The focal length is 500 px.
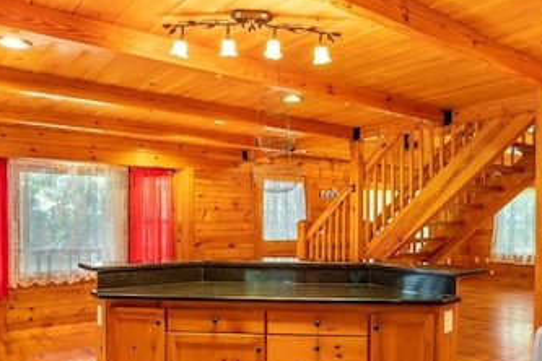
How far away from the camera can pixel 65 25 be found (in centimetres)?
288

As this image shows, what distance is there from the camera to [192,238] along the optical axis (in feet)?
24.2

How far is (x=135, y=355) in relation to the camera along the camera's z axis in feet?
9.69

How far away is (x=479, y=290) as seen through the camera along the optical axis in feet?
28.5

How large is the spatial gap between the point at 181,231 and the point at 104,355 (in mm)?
4370

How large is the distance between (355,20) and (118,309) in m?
2.12

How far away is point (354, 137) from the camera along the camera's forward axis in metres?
5.83

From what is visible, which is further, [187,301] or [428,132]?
[428,132]

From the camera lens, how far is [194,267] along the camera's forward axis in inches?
143

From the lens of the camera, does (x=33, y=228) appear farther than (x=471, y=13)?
Yes

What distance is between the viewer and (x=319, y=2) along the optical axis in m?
2.37

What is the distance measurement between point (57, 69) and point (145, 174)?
3.13 m

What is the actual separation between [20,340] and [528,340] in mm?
5669

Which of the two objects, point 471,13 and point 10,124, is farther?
point 10,124

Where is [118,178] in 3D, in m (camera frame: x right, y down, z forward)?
(-1.97, 0.00, 6.97)

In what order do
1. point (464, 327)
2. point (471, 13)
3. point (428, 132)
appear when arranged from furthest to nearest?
1. point (464, 327)
2. point (428, 132)
3. point (471, 13)

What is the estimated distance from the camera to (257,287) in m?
3.38

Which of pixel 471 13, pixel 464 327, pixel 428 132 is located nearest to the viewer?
pixel 471 13

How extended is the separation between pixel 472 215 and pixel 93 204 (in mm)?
4758

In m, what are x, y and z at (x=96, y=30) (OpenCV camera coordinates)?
(-0.92, -0.80, 2.95)

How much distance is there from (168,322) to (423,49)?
7.58ft

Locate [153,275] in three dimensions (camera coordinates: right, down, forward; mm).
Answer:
(-779, 661, 3504)

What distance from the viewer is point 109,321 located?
3.00 m
